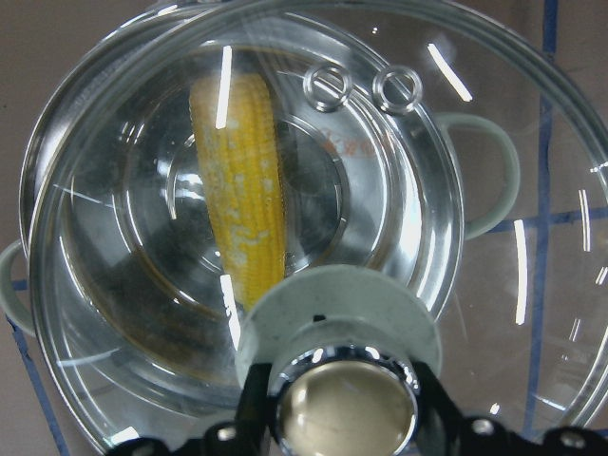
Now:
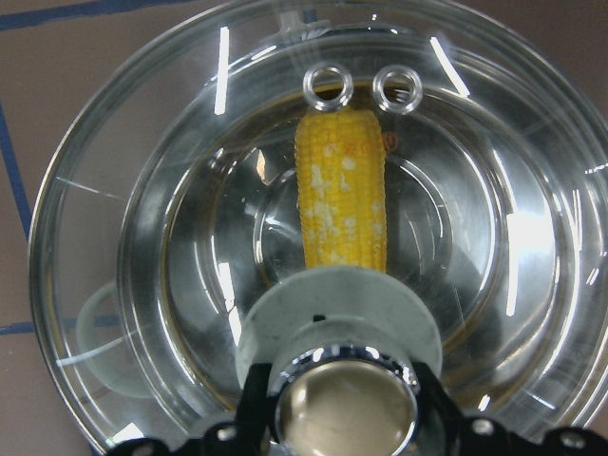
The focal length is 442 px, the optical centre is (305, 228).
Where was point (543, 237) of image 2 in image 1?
[414, 187]
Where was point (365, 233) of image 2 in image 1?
[254, 187]
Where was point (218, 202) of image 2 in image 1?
[129, 164]
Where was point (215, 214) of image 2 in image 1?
[127, 175]
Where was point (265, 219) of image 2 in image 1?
[178, 180]
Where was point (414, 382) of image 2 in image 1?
moved
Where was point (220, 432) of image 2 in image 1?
on the gripper
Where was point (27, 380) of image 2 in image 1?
out of view
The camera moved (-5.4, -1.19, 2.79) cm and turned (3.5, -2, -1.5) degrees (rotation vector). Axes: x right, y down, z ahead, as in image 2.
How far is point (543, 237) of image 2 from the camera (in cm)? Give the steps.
In image 1: (414, 187)
Lens distortion: small
With the camera's turn undone = (414, 187) rotated by (-3.5, 2, 1.5) degrees = (431, 217)
Disparity in x = 431 − 543 = -112 px
Pixels from centre = 431 − 305 = 126 px
Depth = (focal length × move right − pixels from centre × move ahead) / disparity = (442 × (-5.4) − 126 × 2.79) / (-112) = (-2386.8 − 351.54) / (-112) = -2738.34 / (-112) = 24.4 cm
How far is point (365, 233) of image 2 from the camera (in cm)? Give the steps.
In image 1: (254, 187)
Lens distortion: small
With the camera's turn undone = (254, 187) rotated by (-3.5, 2, 1.5) degrees = (270, 213)
Disparity in x = 270 − 365 = -95 px
Pixels from centre = 270 − 305 = -35 px
Depth = (focal length × move right − pixels from centre × move ahead) / disparity = (442 × (-5.4) − (-35) × 2.79) / (-95) = (-2386.8 − (-97.65)) / (-95) = -2289.15 / (-95) = 24.1 cm
